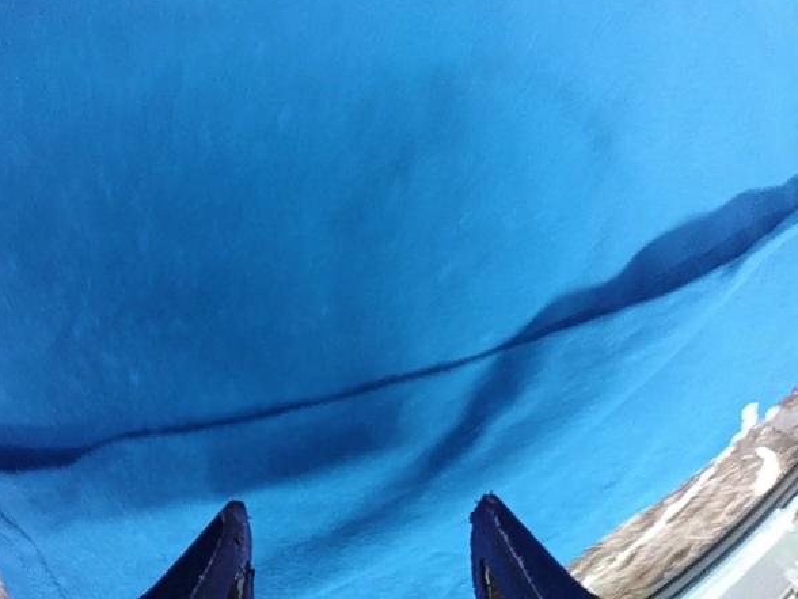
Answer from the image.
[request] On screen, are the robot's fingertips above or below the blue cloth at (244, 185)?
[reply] The robot's fingertips appear below the blue cloth at (244, 185) in the shot.
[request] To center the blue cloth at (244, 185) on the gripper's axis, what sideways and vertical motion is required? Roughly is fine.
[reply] Shift 3 cm to the left and 6 cm up.
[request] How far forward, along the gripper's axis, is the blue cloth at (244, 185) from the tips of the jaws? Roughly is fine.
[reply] It's 4 cm.
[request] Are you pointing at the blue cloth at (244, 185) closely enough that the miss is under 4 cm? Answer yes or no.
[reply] No
